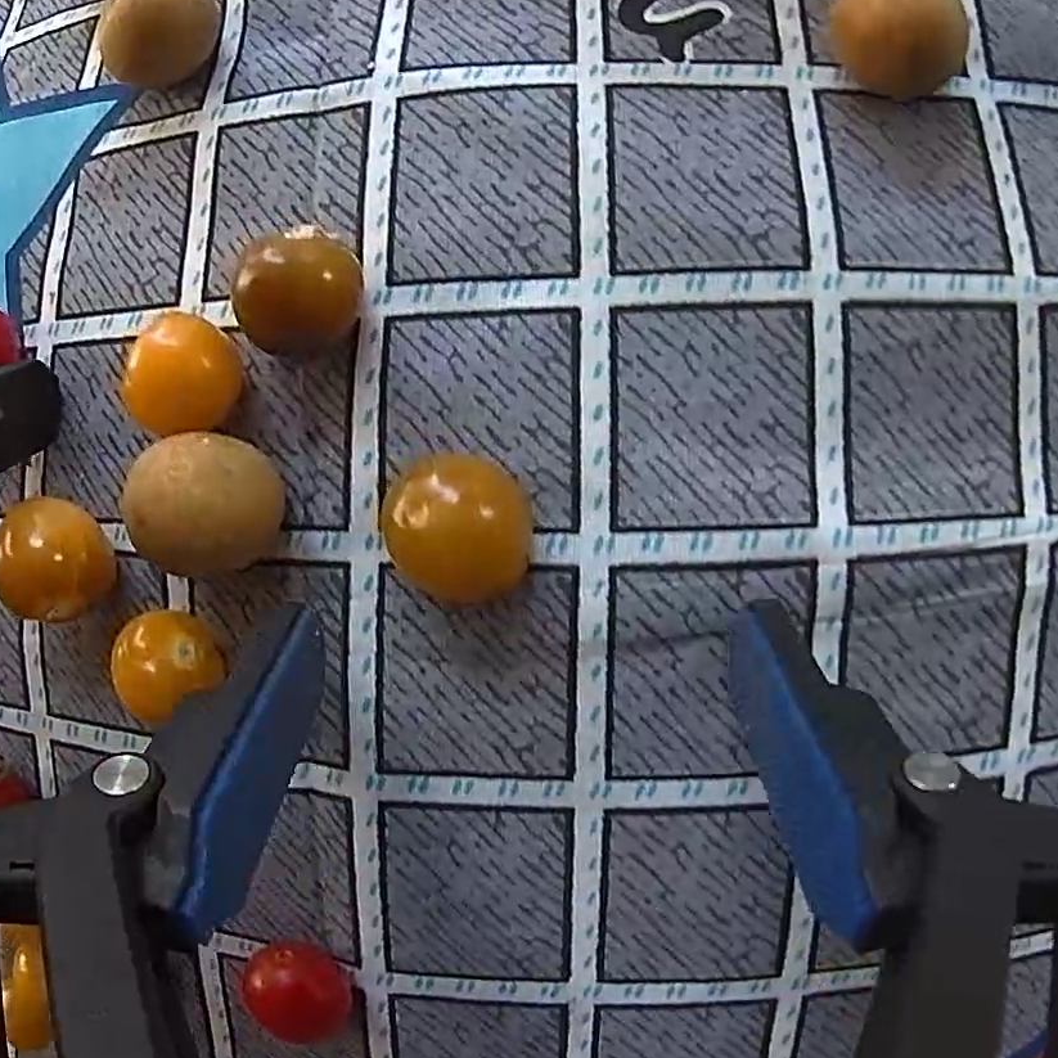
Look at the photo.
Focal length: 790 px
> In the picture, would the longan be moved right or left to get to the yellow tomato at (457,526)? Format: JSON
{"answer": "right"}
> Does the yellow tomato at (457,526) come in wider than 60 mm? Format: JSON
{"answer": false}
